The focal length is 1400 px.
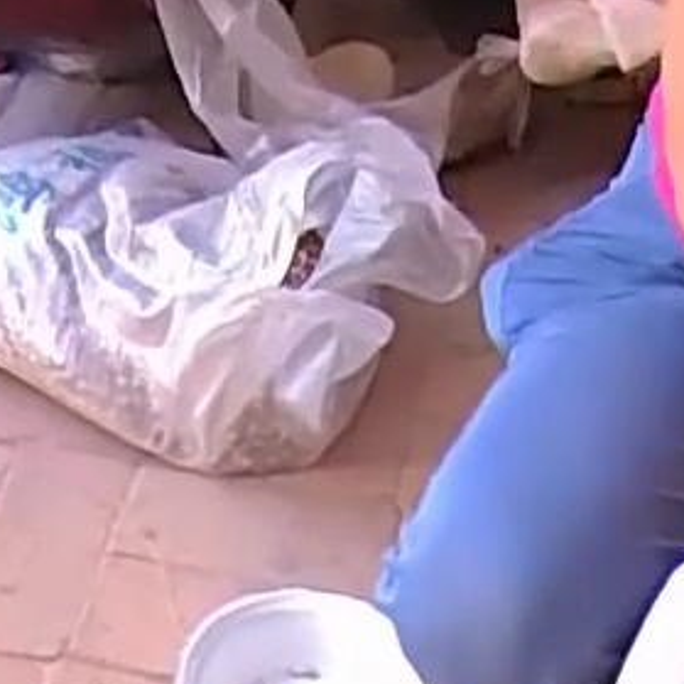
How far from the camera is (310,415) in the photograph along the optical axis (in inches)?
50.23

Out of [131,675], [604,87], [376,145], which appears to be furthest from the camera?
[604,87]

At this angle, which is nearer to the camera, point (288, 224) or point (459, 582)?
point (459, 582)

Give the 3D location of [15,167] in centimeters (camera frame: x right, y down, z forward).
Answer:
(-30.1, -16.1, 128.1)

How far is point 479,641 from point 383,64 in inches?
41.04

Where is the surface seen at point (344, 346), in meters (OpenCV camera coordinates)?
(0.002, 0.005, 1.224)

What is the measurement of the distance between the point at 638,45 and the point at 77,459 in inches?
26.22

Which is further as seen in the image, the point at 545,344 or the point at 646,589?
the point at 545,344

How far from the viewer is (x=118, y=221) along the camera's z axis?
124.4 cm

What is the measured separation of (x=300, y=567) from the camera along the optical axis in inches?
43.80

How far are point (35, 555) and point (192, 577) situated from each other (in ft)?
0.44

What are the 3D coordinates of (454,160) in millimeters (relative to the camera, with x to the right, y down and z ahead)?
(131, -212, 1680)

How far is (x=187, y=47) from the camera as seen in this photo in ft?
4.22

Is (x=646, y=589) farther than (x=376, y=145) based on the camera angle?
No

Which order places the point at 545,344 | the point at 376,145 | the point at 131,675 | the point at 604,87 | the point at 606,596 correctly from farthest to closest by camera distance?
the point at 604,87 > the point at 376,145 > the point at 131,675 > the point at 545,344 > the point at 606,596

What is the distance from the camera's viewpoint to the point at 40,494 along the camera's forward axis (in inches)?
47.29

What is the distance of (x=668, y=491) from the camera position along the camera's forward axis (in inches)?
26.13

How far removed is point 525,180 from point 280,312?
65.3 centimetres

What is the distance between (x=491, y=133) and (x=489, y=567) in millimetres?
1038

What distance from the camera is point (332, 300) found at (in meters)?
1.15

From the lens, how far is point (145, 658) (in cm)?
105.7

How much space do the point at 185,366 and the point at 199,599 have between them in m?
0.19

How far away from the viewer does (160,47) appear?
1.43 metres
